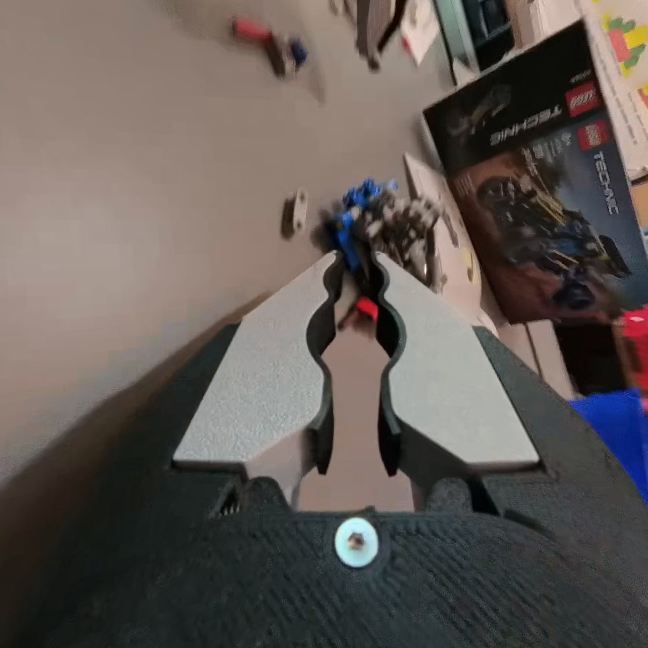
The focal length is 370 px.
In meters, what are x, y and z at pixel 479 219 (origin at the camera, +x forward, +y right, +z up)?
(0.356, 0.164, 0.109)

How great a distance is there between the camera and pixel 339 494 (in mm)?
181

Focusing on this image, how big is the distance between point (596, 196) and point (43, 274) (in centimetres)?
38.2

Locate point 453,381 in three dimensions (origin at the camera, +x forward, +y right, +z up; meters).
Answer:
(0.078, 0.028, -0.012)

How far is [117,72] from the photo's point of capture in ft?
0.428

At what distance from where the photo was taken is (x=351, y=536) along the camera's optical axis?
55mm

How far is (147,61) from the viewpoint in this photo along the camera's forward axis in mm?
139

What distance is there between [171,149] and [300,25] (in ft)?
0.480

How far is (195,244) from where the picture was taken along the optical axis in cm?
14.5

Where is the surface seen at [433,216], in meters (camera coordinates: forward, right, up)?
(0.179, 0.057, 0.056)

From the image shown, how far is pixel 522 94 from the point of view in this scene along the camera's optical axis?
278 millimetres

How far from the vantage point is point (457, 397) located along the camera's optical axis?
0.246ft

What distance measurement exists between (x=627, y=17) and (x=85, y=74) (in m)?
0.517

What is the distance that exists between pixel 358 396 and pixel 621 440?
1.024 ft

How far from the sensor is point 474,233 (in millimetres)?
369

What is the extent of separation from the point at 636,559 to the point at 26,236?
15.0 cm

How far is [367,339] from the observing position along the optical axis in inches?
8.49

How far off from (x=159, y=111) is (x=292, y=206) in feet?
0.217
